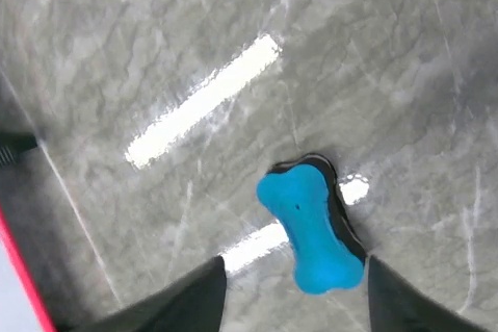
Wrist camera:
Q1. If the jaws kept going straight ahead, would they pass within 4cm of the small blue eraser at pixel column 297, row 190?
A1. yes

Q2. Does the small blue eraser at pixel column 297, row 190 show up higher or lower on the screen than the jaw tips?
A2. higher

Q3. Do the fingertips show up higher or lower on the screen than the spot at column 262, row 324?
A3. higher

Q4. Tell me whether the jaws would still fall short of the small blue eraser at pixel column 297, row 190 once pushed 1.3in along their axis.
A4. yes

